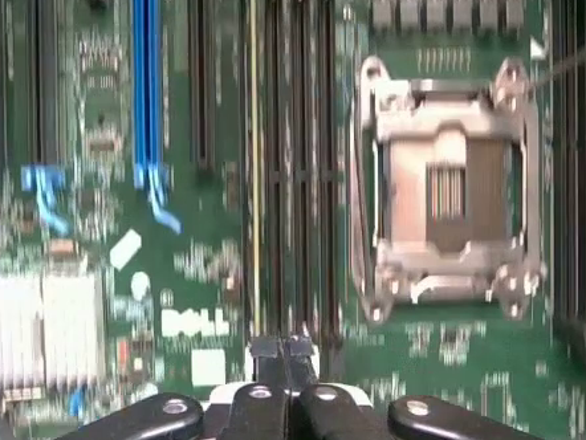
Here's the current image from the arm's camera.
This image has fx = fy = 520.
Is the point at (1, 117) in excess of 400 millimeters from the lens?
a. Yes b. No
b. No
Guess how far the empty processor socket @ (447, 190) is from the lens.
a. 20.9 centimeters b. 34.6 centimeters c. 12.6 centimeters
a. 20.9 centimeters
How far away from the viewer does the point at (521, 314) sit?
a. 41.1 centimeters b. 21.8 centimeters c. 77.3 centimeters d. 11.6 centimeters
b. 21.8 centimeters
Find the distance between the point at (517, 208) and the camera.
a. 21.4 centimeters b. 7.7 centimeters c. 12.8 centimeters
a. 21.4 centimeters
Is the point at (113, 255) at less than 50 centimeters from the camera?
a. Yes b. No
a. Yes
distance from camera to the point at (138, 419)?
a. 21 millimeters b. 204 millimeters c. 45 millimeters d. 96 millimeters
d. 96 millimeters
